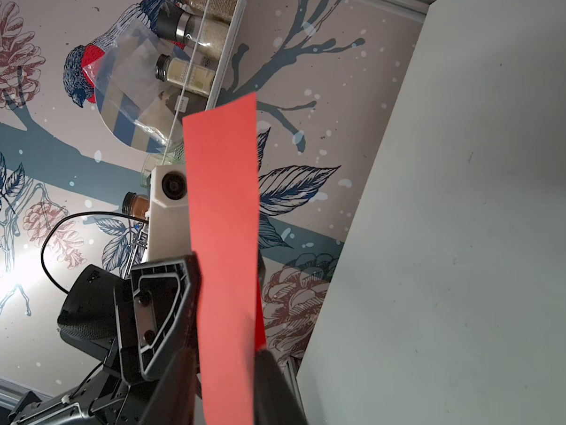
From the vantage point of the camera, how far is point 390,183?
1.812 ft

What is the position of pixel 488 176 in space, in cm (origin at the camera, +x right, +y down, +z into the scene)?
(20.2, -3.7, 36.8)

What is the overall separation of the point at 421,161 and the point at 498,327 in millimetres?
234

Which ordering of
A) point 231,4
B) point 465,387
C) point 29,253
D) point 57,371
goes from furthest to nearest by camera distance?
1. point 57,371
2. point 29,253
3. point 231,4
4. point 465,387

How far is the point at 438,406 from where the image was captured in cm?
34.8

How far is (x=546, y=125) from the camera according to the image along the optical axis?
0.32m

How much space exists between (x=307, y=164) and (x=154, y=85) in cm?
34.4

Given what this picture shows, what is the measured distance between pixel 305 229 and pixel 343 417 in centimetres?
32.4

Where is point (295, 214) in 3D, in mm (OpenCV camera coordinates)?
(21, 2, 707)

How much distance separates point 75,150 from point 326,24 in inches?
23.04

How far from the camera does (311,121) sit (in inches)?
26.44

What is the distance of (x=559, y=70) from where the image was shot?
325 millimetres

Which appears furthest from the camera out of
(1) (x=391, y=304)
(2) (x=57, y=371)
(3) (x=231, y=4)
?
(2) (x=57, y=371)

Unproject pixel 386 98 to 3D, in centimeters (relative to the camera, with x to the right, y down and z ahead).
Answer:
(20.2, -21.9, 68.1)

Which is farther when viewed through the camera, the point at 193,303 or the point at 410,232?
the point at 410,232

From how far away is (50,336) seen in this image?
26.76 inches

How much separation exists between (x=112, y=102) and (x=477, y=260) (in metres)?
0.55

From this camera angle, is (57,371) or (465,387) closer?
(465,387)

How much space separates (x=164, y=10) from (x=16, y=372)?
0.84 metres

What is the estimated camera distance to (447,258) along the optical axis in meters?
0.39

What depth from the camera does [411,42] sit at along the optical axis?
2.187 ft

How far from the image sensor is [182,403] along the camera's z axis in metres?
0.08

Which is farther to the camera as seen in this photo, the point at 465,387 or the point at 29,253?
the point at 29,253
